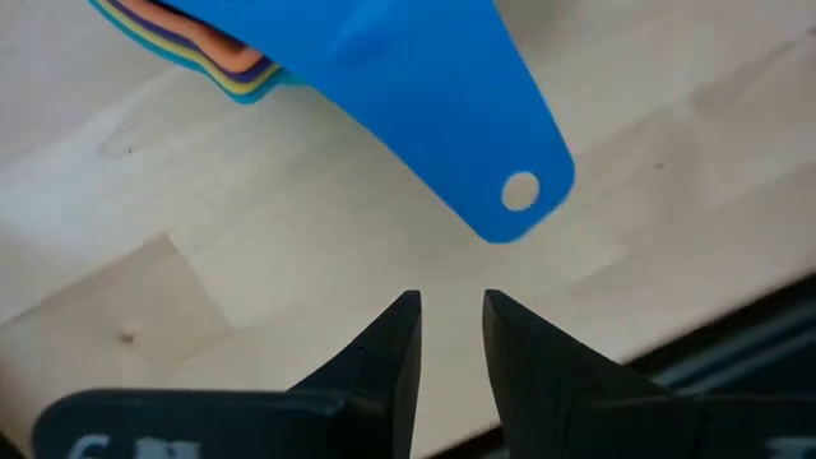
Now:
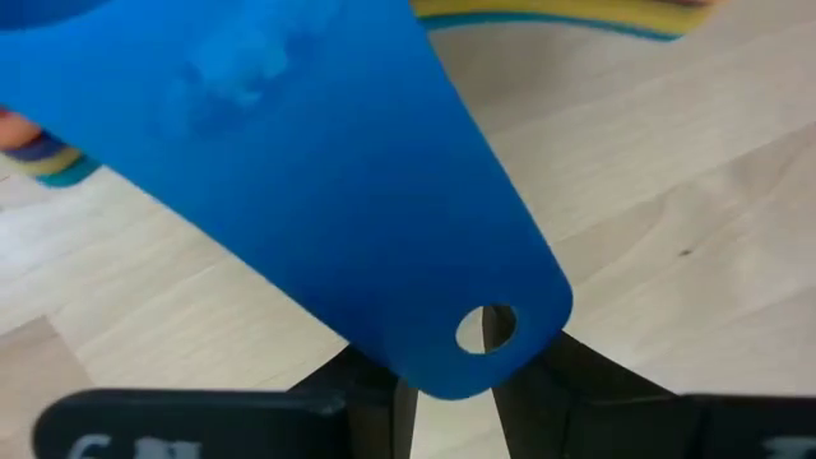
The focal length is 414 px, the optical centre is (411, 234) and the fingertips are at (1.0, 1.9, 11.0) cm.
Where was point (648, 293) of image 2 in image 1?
[630, 199]
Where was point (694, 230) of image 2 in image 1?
[665, 148]
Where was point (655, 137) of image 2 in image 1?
[635, 74]
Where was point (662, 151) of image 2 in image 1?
[640, 85]
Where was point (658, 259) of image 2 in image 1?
[638, 171]
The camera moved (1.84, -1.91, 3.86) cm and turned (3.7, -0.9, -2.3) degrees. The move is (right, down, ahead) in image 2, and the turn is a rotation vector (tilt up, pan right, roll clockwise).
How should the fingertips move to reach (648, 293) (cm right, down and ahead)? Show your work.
Match in image 1: (630, 199)
Lens distortion: small
With the camera's turn undone = (630, 199) rotated by (-3.7, 0.9, 2.3) degrees = (638, 235)
Disparity in y = 235 - 293 = -58 px
Pixels from centre = 235 - 234 = 1 px
Depth = (focal length · move down - pixels from centre · move ahead) / disparity = (414 · (-1.91) - 1 · 3.86) / (-58) = (-790.74 - 3.86) / (-58) = -794.6 / (-58) = 13.7 cm
Right of the camera = (x - centre x) · depth / focal length = (648 - 411) · 13.7 / 414 = 7.8 cm
Down from the camera = (y - centre y) · depth / focal length = (293 - 234) · 13.7 / 414 = 2.0 cm
Offset = (right, down, depth) - fingertips = (7.8, 2.0, 13.7) - (1.0, 1.9, 11.0) = (6.8, 0.1, 2.7) cm
Between the fingers? no
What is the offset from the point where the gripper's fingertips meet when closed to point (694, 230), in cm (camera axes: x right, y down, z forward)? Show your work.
Match in image 1: (665, 148)
Lens distortion: small
With the camera's turn undone = (665, 148) rotated by (-3.7, 0.9, 2.3) degrees = (674, 185)
Disparity in y = 185 - 230 = -45 px
Pixels from centre = 185 - 234 = -49 px
Depth = (focal length · move down - pixels from centre · move ahead) / disparity = (414 · (-1.91) - (-49) · 3.86) / (-45) = (-790.74 - (-189.14)) / (-45) = -601.6 / (-45) = 13.4 cm
Right of the camera = (x - centre x) · depth / focal length = (694 - 411) · 13.4 / 414 = 9.2 cm
Down from the camera = (y - centre y) · depth / focal length = (230 - 234) · 13.4 / 414 = -0.1 cm
Offset = (right, down, depth) - fingertips = (9.2, -0.1, 13.4) - (1.0, 1.9, 11.0) = (8.2, -2.0, 2.4) cm
Between the fingers? no
